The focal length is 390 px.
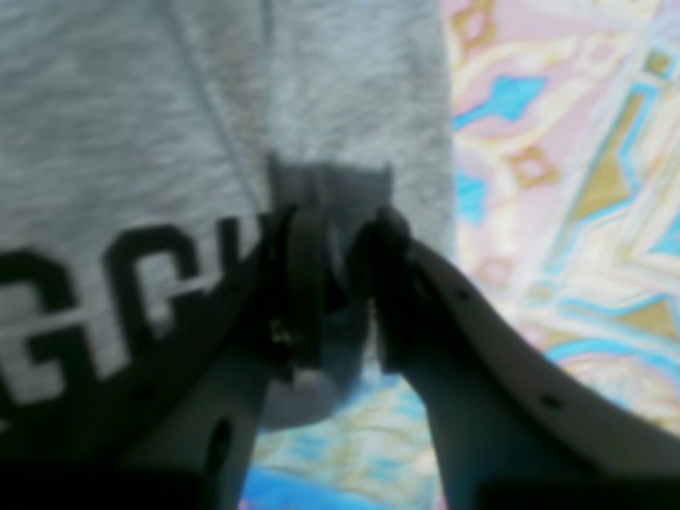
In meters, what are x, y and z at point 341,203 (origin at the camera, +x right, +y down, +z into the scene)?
(0.000, -0.013, 0.101)

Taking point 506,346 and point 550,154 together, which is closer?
point 506,346

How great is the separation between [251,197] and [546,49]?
8.5 cm

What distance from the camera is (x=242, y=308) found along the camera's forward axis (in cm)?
7.8

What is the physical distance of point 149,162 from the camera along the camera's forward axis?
99 millimetres

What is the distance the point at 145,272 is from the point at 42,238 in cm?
2.9

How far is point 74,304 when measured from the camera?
107 mm

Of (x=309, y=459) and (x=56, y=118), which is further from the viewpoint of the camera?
(x=309, y=459)

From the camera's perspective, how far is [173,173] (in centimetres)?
10.0

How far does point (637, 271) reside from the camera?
0.112m

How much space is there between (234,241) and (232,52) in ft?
0.152

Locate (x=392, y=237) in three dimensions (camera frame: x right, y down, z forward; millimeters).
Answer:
(12, -4, 91)

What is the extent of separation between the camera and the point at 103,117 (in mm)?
97

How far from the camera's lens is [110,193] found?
0.331 ft

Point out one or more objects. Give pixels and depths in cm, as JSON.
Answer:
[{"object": "lettering", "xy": [51, 304], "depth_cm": 10.7}, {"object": "T-shirt", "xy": [65, 127], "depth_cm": 9.9}, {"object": "tablecloth", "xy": [632, 177], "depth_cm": 10.5}]

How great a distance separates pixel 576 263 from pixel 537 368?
2.53 inches

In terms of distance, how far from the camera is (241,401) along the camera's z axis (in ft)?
0.260
